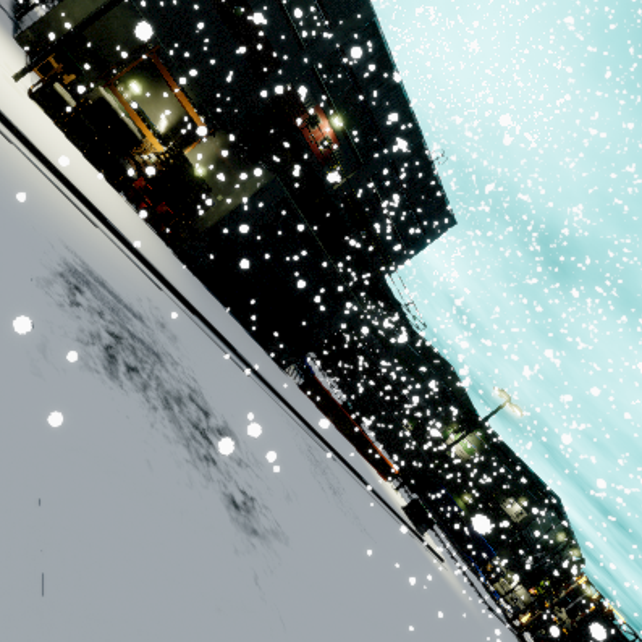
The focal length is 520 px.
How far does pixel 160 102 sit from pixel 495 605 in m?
52.6

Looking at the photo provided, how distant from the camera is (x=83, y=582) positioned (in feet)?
14.3

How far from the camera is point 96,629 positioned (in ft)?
13.7

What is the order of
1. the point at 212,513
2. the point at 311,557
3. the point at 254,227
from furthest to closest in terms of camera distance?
1. the point at 254,227
2. the point at 311,557
3. the point at 212,513

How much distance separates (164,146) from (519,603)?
83867 millimetres

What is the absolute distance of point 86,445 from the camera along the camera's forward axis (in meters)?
5.65

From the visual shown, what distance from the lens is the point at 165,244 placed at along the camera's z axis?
1860cm

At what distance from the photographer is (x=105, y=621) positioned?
4.36 m

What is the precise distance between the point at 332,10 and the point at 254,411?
67.4 ft

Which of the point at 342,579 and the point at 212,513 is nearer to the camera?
the point at 212,513

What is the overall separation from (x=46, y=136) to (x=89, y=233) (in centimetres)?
356

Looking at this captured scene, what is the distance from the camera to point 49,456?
16.2 feet

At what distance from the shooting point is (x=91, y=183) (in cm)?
1369

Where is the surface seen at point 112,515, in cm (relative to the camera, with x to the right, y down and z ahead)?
(-213, 191, 532)

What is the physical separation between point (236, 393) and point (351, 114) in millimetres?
20130

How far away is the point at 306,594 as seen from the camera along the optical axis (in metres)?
9.15

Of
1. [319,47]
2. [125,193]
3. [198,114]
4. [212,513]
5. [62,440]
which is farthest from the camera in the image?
[319,47]

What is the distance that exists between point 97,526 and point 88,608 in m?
0.86

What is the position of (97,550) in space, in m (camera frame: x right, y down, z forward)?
(-2.03, 2.02, 4.77)

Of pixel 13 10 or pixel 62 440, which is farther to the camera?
pixel 13 10

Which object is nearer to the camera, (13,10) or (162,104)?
(162,104)

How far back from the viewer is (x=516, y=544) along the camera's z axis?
3283 inches

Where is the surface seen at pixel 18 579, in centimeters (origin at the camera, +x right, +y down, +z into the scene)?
(-217, 181, 374)
